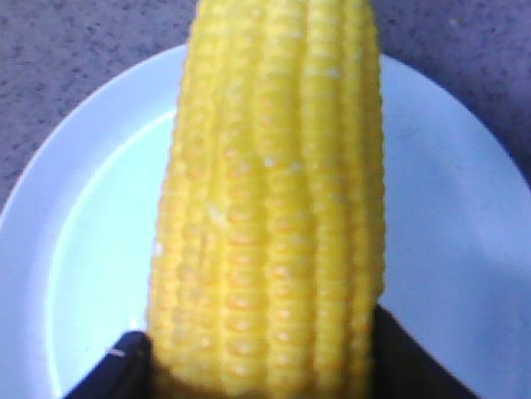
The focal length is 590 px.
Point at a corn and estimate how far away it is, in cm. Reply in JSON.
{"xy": [267, 269], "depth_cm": 9.2}
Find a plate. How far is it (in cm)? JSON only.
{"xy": [476, 287], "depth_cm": 17.7}
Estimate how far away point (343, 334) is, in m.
0.093
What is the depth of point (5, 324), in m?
0.207
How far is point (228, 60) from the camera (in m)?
0.104
